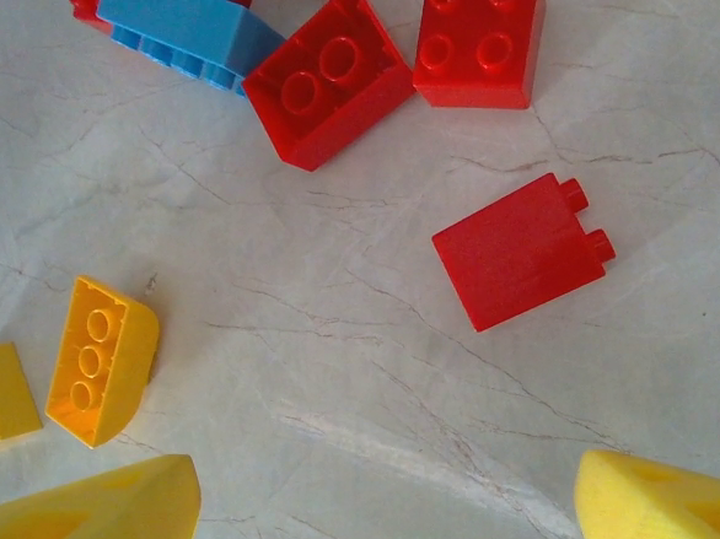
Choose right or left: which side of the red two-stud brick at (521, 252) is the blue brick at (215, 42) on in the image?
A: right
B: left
B
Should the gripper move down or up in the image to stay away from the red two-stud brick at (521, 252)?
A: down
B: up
A
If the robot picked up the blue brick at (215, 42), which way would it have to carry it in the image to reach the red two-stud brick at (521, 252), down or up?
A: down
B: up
A
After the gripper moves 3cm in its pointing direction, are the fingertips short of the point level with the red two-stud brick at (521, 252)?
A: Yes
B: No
A
